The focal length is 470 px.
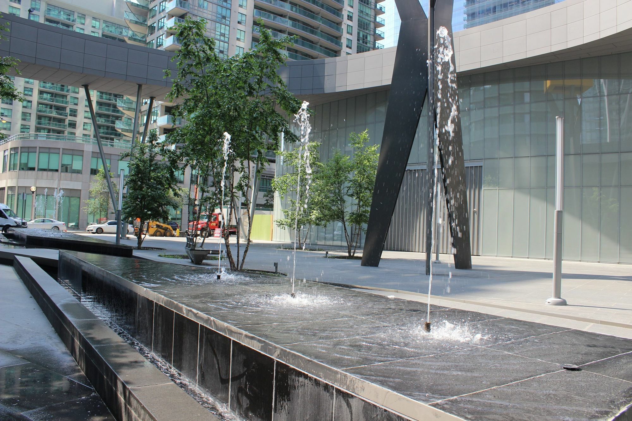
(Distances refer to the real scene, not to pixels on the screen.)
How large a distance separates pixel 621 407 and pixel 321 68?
92.1 ft

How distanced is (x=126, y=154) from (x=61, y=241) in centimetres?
684

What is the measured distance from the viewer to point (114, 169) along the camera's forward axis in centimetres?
5319

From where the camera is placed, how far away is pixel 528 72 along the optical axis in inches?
915

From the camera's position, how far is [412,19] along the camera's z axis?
14.5 m

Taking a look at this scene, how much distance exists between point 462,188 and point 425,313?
10999 mm

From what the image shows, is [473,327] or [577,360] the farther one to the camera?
[473,327]

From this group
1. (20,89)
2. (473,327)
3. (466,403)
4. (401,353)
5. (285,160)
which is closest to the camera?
(466,403)

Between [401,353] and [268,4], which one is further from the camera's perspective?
[268,4]

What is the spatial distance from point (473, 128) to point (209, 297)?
2287 centimetres

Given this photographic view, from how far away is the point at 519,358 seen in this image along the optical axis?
2.92 m

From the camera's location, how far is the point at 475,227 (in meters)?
24.8

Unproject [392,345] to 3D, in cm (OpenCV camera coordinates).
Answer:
(51, 90, 313)

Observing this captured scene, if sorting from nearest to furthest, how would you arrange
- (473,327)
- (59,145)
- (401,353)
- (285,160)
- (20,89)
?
(401,353), (473,327), (285,160), (59,145), (20,89)

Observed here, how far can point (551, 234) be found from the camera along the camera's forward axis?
22578mm

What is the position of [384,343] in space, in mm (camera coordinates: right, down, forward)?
(463, 897, 3197)

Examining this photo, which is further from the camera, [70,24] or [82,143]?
[70,24]

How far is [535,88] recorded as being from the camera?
908 inches

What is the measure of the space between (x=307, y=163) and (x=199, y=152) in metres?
10.9

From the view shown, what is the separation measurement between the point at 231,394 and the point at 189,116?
399 inches

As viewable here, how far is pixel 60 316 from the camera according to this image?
539cm

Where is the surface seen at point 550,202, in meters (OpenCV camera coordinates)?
(11.12, -0.39, 22.42)

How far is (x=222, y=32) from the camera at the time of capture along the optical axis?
57094mm
